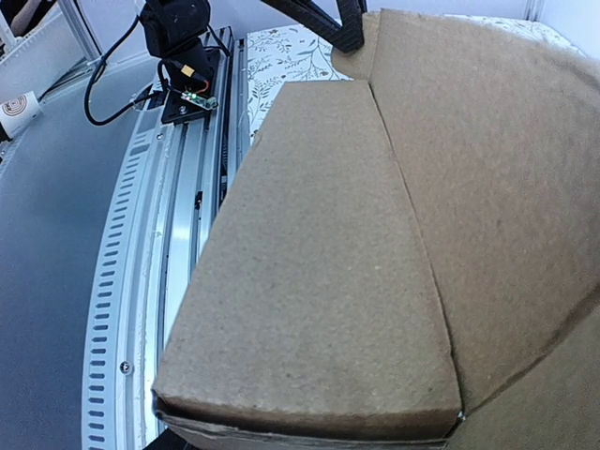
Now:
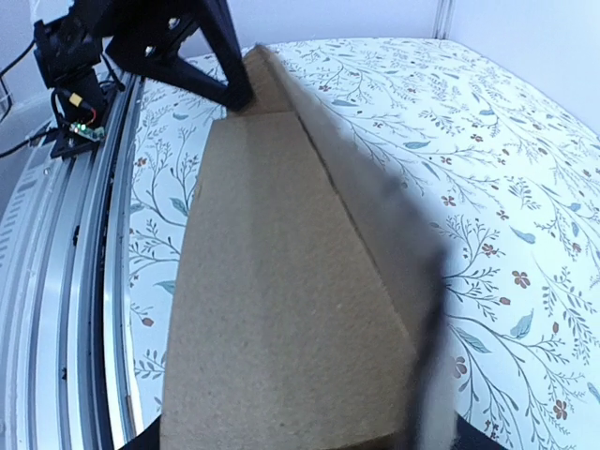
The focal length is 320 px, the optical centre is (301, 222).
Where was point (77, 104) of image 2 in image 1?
[189, 75]
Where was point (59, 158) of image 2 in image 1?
[171, 124]
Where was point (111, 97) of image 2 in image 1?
[216, 63]
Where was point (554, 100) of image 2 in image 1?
out of view
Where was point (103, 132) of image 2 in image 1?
[215, 101]
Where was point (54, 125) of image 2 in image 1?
[158, 88]
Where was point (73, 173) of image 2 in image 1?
[187, 140]
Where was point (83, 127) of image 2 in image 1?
[194, 95]
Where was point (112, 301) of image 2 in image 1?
hidden
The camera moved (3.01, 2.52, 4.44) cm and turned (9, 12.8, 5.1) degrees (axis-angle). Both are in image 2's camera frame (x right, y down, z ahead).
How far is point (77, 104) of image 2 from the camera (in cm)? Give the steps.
Same point in image 1: (189, 75)
Lens distortion: too large to triangulate
Depth by eye ≈ 31.8 cm
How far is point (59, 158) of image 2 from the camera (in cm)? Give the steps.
Same point in image 1: (171, 124)
Lens distortion: too large to triangulate
Depth by eye ≈ 30.5 cm
